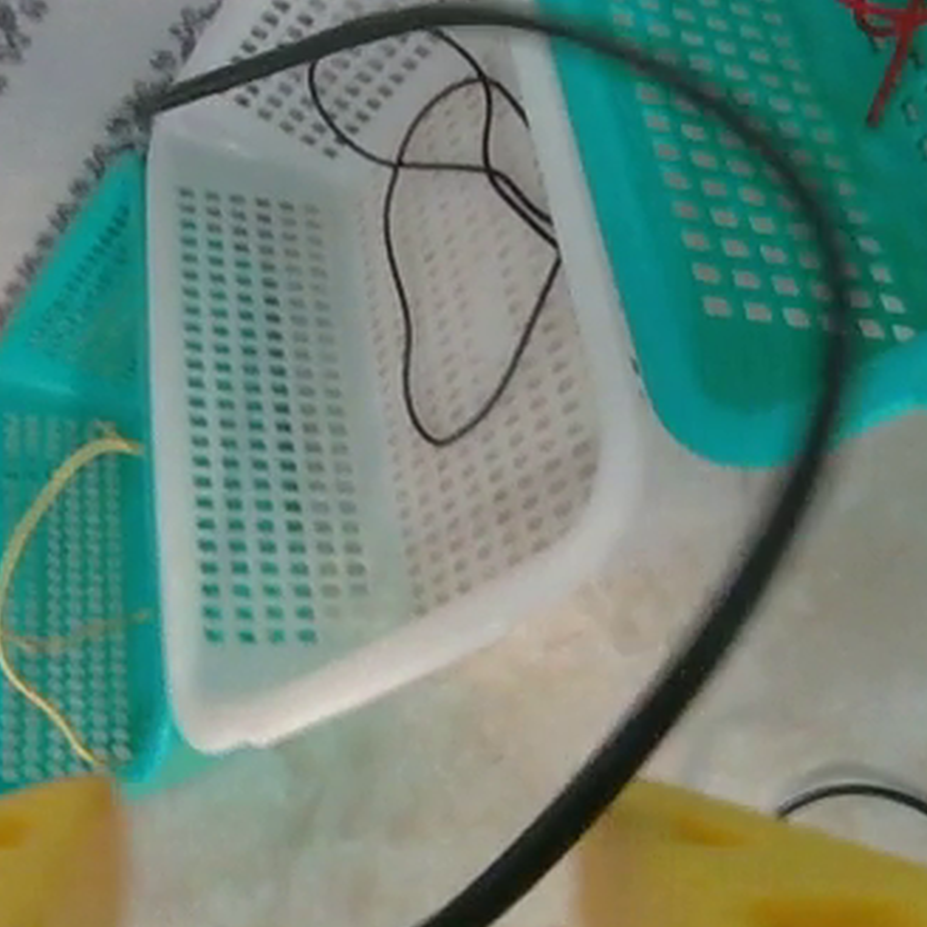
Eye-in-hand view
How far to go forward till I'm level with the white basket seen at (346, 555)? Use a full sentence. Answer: In the gripper's forward direction, the gap from the tips to the white basket seen at (346, 555) measures 366 mm.
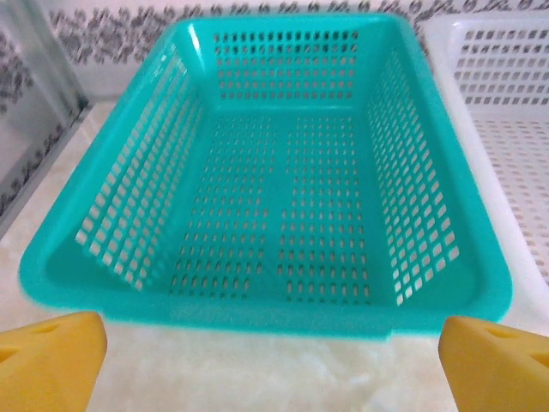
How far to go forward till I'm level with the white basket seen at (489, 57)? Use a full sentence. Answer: In the gripper's forward direction, the gap from the tips to the white basket seen at (489, 57) measures 334 mm.
